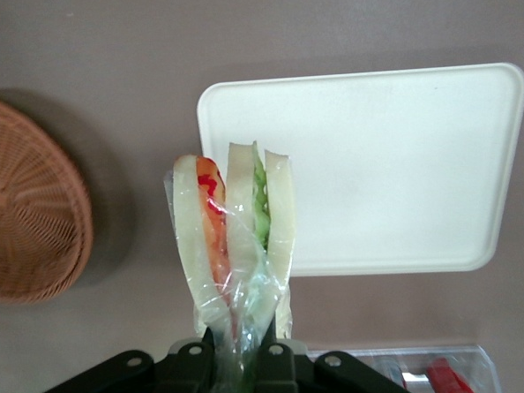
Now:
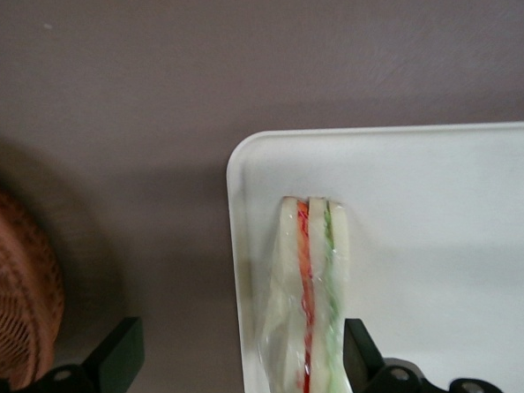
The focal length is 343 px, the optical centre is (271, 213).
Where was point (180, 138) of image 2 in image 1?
[165, 89]
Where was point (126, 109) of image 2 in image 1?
[128, 70]
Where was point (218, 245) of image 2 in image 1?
hidden
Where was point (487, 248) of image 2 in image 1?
[361, 151]
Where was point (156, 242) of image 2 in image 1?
[154, 161]
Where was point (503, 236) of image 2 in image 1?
[369, 143]
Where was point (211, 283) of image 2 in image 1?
hidden
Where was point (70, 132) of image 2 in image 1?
[89, 88]
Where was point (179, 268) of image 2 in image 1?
hidden
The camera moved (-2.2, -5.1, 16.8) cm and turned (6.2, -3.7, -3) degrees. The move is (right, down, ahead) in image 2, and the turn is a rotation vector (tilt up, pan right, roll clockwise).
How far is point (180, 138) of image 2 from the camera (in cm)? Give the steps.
In image 1: (165, 89)
Lens distortion: small
With the camera's turn undone = (165, 89) rotated by (-6.2, 3.7, 3) degrees = (197, 127)
Disparity in x = 197 - 180 = 17 px
Pixels from centre = 197 - 271 = -74 px
Depth = (focal length × move right - pixels from centre × move ahead) / disparity = (343 × (-2.2) - (-74) × 16.8) / 17 = (-754.6 - (-1243.2)) / 17 = 488.6 / 17 = 28.7 cm
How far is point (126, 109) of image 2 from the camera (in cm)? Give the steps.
In image 1: (128, 70)
Lens distortion: small
With the camera's turn undone = (128, 70) rotated by (-6.2, 3.7, 3) degrees = (164, 108)
Disparity in x = 164 - 126 = 38 px
Pixels from centre = 164 - 271 = -107 px
Depth = (focal length × move right - pixels from centre × move ahead) / disparity = (343 × (-2.2) - (-107) × 16.8) / 38 = (-754.6 - (-1797.6)) / 38 = 1043 / 38 = 27.4 cm
